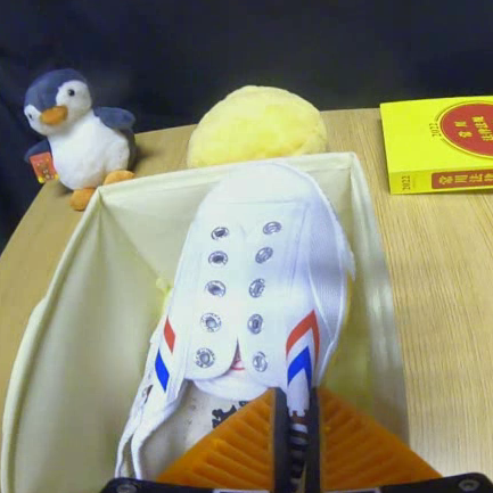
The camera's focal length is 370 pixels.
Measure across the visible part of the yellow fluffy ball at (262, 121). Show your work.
True size: about 14.1 cm
Endpoints: (195, 129), (320, 115)
Apparent size = sqrt((320 - 195)^2 + (129 - 115)^2) = 126 px
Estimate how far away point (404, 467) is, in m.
0.083
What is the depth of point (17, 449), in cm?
12.9
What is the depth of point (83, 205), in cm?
50.5
